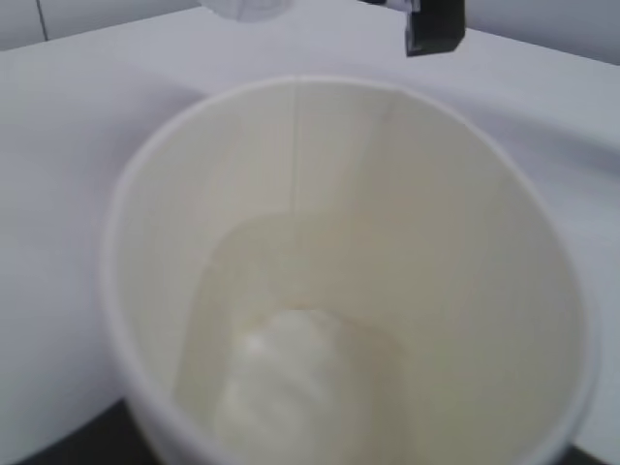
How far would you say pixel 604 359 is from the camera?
177mm

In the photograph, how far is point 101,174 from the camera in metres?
0.24

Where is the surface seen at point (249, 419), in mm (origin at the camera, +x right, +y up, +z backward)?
(-18, -59, -140)

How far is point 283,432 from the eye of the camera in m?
0.14

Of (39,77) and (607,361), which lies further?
(39,77)

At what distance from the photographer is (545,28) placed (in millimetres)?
579

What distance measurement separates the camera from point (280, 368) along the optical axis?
6.00 inches

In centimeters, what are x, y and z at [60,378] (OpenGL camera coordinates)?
(-7.7, -5.0, -14.8)

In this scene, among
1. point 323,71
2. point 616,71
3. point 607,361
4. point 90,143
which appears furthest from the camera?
point 616,71

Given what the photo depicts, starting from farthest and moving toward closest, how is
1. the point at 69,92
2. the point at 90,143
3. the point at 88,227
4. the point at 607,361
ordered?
the point at 69,92 > the point at 90,143 > the point at 88,227 > the point at 607,361

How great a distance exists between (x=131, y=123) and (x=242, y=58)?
152 mm

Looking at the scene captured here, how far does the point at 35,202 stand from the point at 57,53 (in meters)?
0.20

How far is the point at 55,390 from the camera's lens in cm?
14.4

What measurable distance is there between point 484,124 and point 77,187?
272mm

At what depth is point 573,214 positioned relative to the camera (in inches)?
10.20

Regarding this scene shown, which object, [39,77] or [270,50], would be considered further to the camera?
[270,50]

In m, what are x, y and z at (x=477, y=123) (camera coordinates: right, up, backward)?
(0.122, 0.068, -0.349)

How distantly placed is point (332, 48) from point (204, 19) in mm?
139

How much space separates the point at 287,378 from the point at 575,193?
0.22 m

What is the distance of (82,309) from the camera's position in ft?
0.56

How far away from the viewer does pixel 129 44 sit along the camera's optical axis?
406 mm

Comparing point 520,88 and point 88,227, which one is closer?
point 88,227

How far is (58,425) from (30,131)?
192 millimetres
